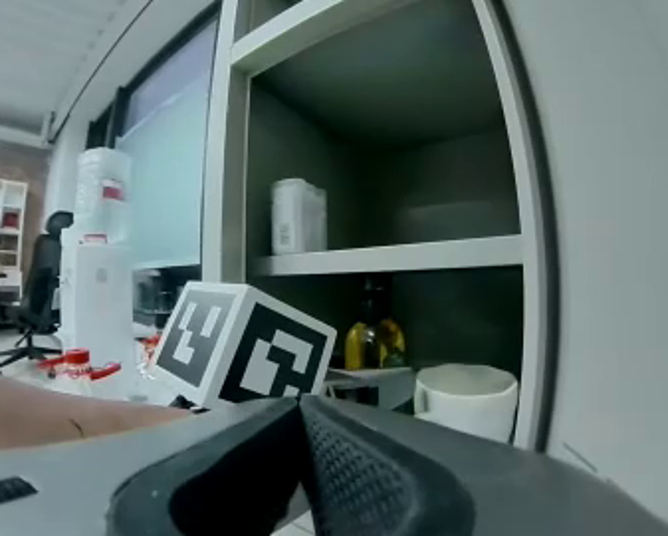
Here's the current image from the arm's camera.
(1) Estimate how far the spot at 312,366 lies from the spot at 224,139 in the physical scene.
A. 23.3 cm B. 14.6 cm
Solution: A
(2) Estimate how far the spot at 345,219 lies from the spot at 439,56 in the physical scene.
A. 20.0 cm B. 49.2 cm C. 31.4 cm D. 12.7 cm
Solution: C
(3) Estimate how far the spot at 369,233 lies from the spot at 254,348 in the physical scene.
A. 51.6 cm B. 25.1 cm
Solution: A
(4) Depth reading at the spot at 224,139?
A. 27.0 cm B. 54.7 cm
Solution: A
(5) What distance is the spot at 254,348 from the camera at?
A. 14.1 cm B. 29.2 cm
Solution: A
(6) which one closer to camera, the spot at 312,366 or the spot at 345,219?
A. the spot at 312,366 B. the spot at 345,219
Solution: A
